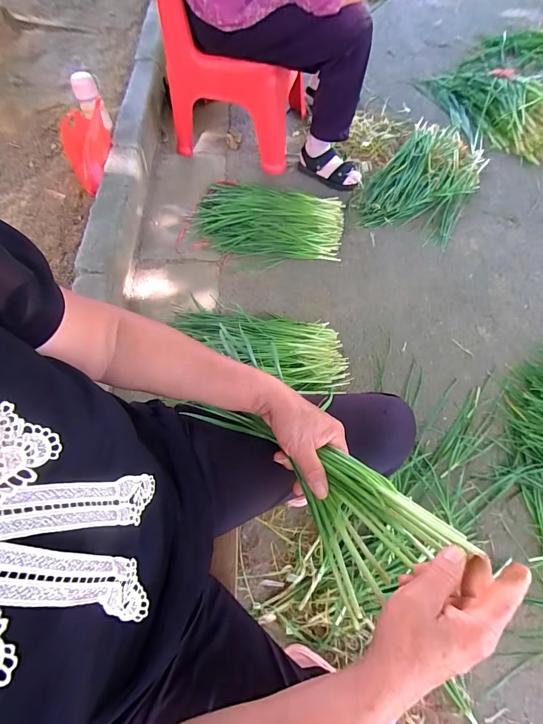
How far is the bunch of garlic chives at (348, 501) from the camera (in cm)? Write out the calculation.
Endpoints: (182, 406), (362, 625)
True size ~ 30.2 cm
Size in pixels = sqrt((362 - 182)**2 + (625 - 406)**2) = 283 px
Focal length ~ 360 px
Depth = focal length * true size / size in pixels = 360 * 30.2 / 283 = 38.4 cm
